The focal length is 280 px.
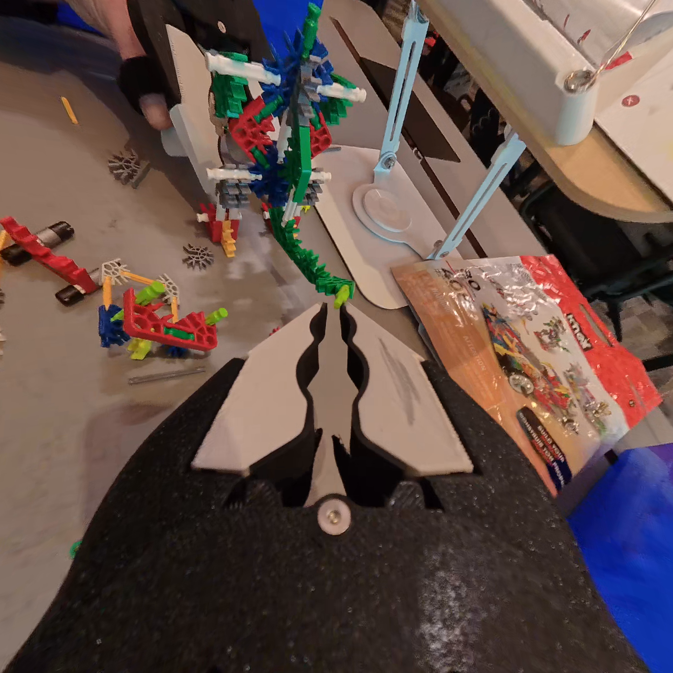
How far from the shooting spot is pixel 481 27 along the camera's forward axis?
6.31 inches

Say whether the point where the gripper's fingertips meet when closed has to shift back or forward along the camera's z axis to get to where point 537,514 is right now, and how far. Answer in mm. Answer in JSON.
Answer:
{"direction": "back", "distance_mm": 97}

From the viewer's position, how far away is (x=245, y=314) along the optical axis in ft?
0.690

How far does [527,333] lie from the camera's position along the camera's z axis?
0.326 meters

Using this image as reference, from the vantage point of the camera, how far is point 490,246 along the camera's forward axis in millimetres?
397

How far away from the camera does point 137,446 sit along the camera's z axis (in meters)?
0.153

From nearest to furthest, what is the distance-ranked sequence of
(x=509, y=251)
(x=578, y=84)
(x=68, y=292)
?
(x=578, y=84) → (x=68, y=292) → (x=509, y=251)

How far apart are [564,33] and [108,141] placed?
1.021 feet

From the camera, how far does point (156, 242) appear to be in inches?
8.18

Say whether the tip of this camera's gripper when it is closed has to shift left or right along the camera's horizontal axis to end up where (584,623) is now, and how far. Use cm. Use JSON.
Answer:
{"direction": "right", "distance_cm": 3.6}

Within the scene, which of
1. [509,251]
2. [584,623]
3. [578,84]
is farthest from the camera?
[509,251]

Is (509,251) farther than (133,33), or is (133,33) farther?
(509,251)

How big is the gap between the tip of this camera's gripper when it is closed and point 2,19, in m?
0.388

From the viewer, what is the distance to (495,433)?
0.072 m

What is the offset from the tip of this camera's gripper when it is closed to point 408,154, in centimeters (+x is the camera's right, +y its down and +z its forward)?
(10.6, -25.4, 26.6)

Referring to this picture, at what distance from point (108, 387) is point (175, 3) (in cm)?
23.0

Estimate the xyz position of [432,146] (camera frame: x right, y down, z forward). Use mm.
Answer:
(159, -314, 466)

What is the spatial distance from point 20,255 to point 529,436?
1.264 feet

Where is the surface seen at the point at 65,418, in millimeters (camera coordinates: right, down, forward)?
(-141, 43, 147)

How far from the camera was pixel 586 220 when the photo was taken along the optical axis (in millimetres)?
1043

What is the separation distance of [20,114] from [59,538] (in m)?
0.288

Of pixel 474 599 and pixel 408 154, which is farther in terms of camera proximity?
pixel 408 154

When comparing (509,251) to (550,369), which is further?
(509,251)

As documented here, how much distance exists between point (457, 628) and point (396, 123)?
383 millimetres

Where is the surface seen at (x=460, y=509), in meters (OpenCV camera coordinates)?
(0.025, 0.034, 0.056)

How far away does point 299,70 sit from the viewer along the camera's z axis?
5.00 inches

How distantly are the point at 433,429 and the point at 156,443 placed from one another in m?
0.069
